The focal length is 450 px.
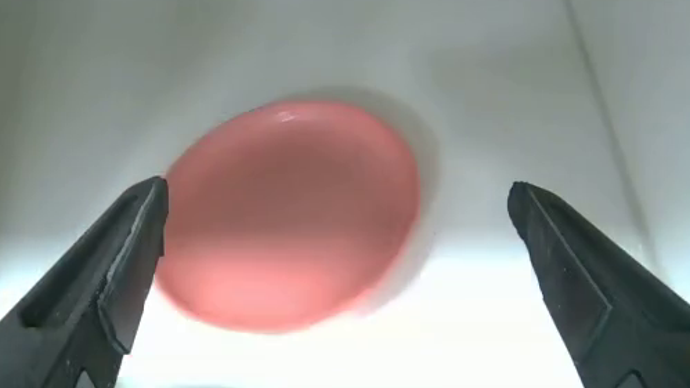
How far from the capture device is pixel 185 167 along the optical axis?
1.007 feet

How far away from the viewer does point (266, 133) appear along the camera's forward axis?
0.319 meters

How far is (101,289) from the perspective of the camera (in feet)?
0.276

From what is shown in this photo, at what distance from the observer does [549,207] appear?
115 mm

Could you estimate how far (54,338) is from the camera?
0.070m

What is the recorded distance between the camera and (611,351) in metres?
0.089

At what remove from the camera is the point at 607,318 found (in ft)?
0.297

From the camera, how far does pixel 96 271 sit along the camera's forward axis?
0.289ft
